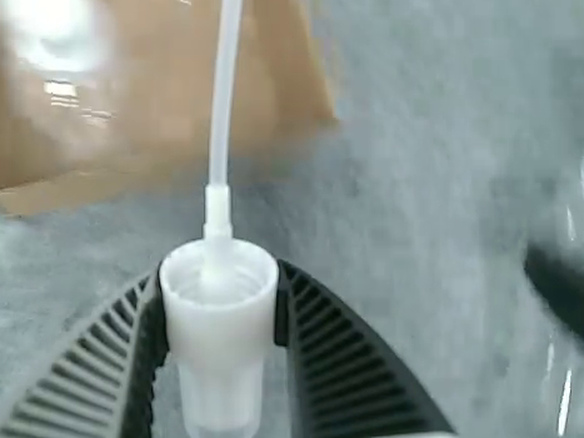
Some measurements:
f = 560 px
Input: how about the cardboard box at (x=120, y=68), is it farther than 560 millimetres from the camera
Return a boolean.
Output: False
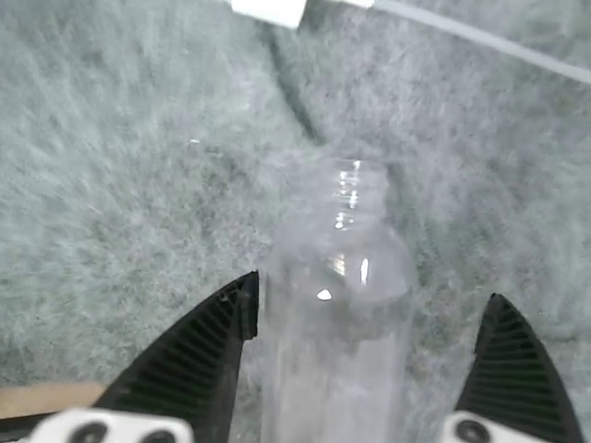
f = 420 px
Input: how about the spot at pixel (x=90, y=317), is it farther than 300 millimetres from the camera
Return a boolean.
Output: False
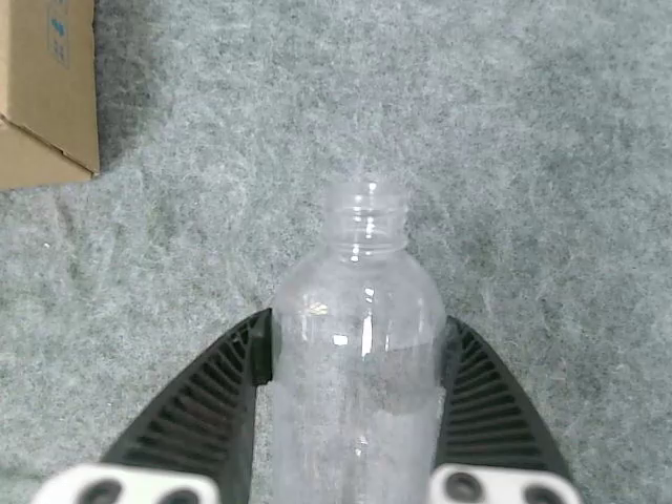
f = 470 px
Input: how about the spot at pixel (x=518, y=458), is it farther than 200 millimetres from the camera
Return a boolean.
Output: False
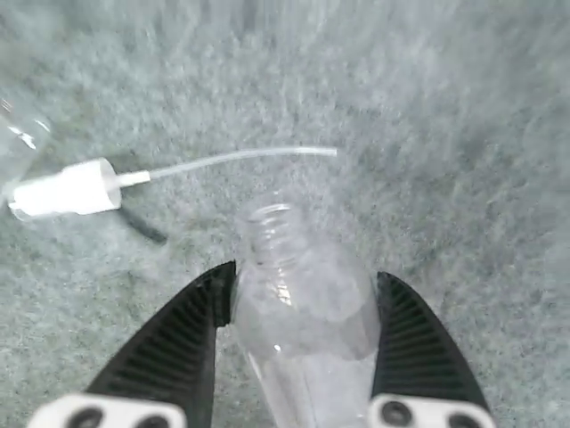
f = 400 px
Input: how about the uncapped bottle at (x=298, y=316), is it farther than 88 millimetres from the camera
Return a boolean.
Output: True
